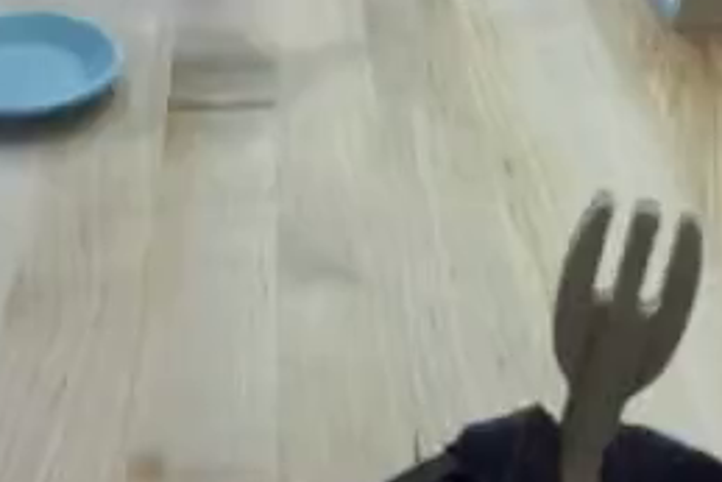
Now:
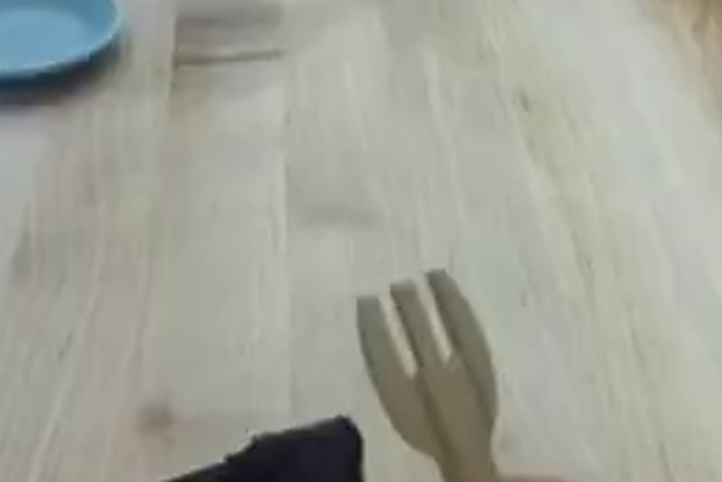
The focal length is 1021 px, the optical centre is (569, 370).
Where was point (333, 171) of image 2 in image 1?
[322, 226]
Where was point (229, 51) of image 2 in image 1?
[223, 98]
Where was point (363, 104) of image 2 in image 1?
[353, 160]
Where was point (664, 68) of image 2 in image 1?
[641, 139]
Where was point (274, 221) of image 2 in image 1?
[265, 274]
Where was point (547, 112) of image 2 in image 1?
[529, 178]
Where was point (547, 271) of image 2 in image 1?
[525, 337]
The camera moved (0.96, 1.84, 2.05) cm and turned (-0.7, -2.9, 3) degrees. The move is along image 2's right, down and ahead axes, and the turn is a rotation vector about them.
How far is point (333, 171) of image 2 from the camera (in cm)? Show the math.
Match in image 1: (322, 226)
Lens distortion: small
Corrected for the turn = (322, 226) rotated by (0.7, 2.9, -3) degrees = (368, 227)
Disparity in y = 227 - 171 = 56 px
Pixels from centre = 227 - 370 = -143 px
Depth = (focal length * move down - pixels from centre * move ahead) / disparity = (1021 * 1.84 - (-143) * 2.05) / 56 = (1878.64 - (-293.15)) / 56 = 2171.79 / 56 = 38.8 cm
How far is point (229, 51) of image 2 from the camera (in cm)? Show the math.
Match in image 1: (223, 98)
Lens distortion: small
Corrected for the turn = (223, 98) rotated by (0.7, 2.9, -3) degrees = (265, 106)
Disparity in y = 106 - 51 = 55 px
Pixels from centre = 106 - 370 = -264 px
Depth = (focal length * move down - pixels from centre * move ahead) / disparity = (1021 * 1.84 - (-264) * 2.05) / 55 = (1878.64 - (-541.2)) / 55 = 2419.84 / 55 = 44.0 cm
